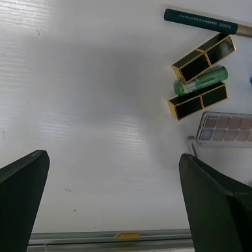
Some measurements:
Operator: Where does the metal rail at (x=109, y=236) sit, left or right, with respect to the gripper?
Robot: left
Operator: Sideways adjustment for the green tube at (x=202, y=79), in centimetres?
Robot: 10.5 cm to the right
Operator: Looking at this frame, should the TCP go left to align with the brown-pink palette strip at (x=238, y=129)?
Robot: no
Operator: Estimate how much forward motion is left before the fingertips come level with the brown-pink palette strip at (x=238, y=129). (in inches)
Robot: 6.3 in
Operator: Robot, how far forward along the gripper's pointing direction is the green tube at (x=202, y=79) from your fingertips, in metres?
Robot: 0.170 m
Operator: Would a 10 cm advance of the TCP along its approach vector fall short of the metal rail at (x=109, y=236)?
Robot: no
